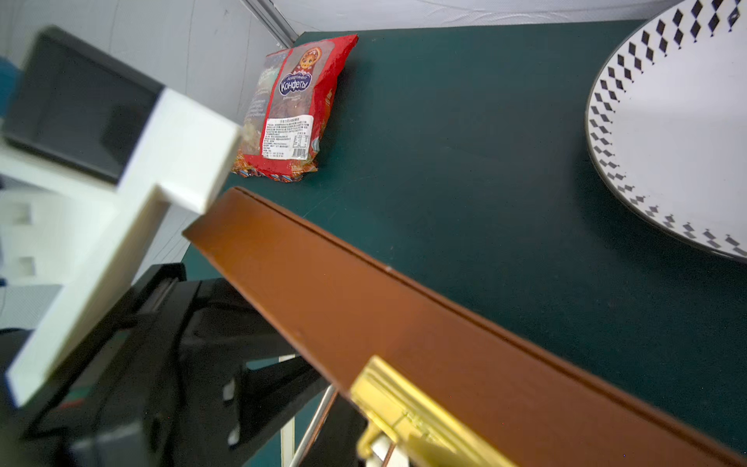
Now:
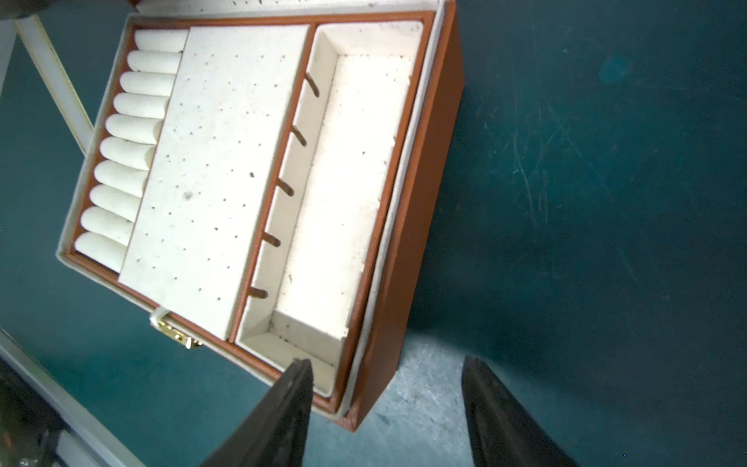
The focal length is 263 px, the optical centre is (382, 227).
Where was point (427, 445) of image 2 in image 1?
out of view
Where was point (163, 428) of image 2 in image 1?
out of view
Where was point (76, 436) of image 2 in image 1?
out of view
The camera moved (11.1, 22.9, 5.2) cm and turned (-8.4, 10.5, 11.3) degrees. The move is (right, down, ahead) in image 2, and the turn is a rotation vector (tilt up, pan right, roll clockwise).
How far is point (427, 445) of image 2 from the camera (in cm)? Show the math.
Same point in image 1: out of view, so can't triangulate
Depth ≈ 14.8 cm
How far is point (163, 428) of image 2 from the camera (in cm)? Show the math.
Same point in image 1: out of view, so can't triangulate
Depth ≈ 21.3 cm
